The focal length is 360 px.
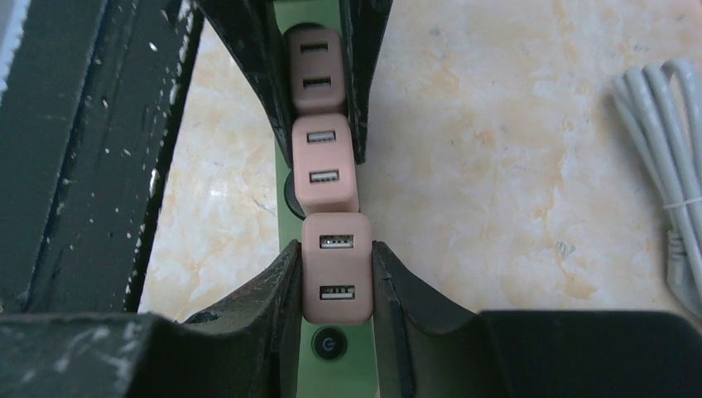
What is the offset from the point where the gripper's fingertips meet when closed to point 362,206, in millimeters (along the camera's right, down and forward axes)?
(11, -17, 87)

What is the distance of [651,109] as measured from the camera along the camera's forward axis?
202 millimetres

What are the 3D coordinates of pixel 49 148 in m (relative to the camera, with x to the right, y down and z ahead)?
(-0.203, -0.035, 0.238)

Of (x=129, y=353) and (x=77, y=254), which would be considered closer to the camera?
(x=129, y=353)

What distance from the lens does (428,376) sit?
0.061 metres

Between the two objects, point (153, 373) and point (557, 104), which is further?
point (557, 104)

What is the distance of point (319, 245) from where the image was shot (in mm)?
128

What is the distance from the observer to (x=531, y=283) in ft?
0.744

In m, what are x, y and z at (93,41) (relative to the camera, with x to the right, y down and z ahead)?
(-0.182, -0.113, 0.250)

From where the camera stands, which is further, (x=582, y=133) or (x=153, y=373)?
(x=582, y=133)

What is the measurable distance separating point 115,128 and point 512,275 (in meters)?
0.282

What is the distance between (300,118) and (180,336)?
0.129 metres

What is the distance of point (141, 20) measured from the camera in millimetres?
255

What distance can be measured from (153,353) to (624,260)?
275 millimetres

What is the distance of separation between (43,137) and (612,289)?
0.388 m

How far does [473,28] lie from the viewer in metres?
0.253

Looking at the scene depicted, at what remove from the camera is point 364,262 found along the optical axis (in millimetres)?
127

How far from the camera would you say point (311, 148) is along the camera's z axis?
15.3cm

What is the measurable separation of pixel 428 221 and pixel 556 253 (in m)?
0.085

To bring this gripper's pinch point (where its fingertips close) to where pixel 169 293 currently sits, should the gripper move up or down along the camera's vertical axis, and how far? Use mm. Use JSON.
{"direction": "down", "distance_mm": 39}

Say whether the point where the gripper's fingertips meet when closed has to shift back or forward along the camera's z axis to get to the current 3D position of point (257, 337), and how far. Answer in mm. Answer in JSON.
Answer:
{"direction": "back", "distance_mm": 78}

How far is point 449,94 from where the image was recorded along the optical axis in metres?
0.246

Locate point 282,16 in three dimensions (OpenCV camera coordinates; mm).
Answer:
(-42, -113, 217)

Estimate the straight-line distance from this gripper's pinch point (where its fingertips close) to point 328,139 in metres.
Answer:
0.048

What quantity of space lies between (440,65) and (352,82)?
13.4 centimetres
